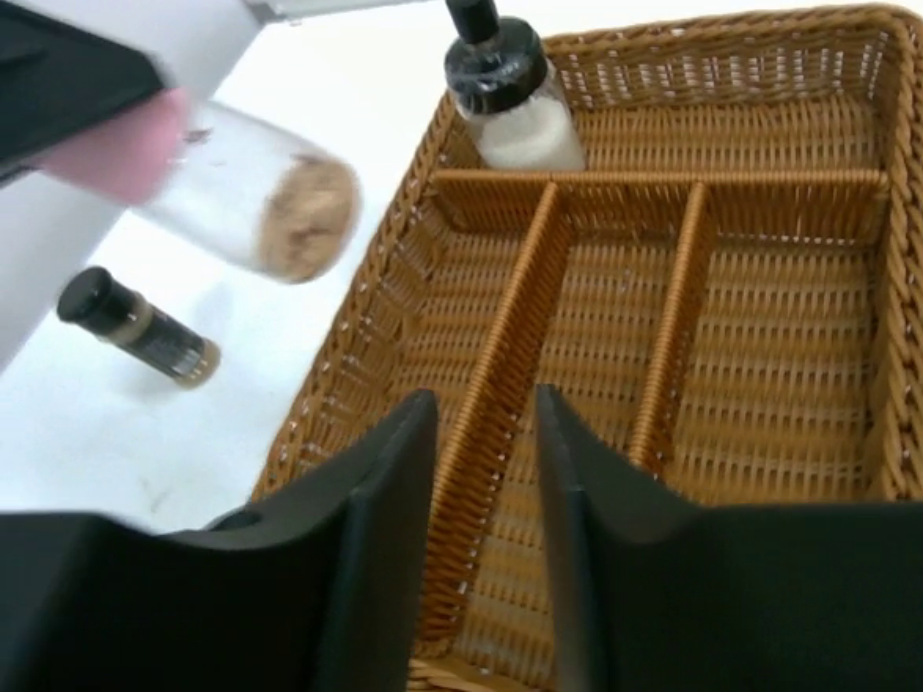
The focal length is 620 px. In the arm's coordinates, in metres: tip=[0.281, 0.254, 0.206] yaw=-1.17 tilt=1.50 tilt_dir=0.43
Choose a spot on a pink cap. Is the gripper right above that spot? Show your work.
Pink cap: pixel (120, 158)
Where the gripper would land: (631, 569)
Gap right in the picture ≈ -0.117 m
Gap up in the picture ≈ 0.092 m
Picture right, in the arm's axes = (cos(yaw), sin(yaw)) = (cos(-1.17), sin(-1.17)) = (0.390, -0.921)
Picture up, in the arm's axes = (-sin(yaw), cos(yaw)) = (0.921, 0.390)
Move = gap right × picture right + gap up × picture up = -0.117 × (0.390, -0.921) + 0.092 × (0.921, 0.390) = (0.039, 0.144) m
Goal = tip + move = (0.281, 0.254) + (0.039, 0.144) = (0.320, 0.398) m
Length of the move = √(0.039² + 0.144²) = 0.149 m
Lined up (within 0.02 m)? 0.149 ≥ 0.02, so no
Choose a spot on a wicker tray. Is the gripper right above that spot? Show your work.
Wicker tray: pixel (720, 290)
Where the gripper would land: (631, 569)
Gap right in the picture ≈ 0.068 m
Gap up in the picture ≈ 0.140 m
Picture right, in the arm's axes = (cos(yaw), sin(yaw)) = (cos(-1.17), sin(-1.17)) = (0.390, -0.921)
Picture up, in the arm's axes = (-sin(yaw), cos(yaw)) = (0.921, 0.390)
Move = gap right × picture right + gap up × picture up = 0.068 × (0.390, -0.921) + 0.140 × (0.921, 0.390) = (0.155, -0.008) m
Goal = tip + move = (0.281, 0.254) + (0.155, -0.008) = (0.436, 0.246) m
Length of the move = √(0.155² + (-0.008)²) = 0.155 m
Lined up (within 0.02 m)? 0.155 ≥ 0.02, so no
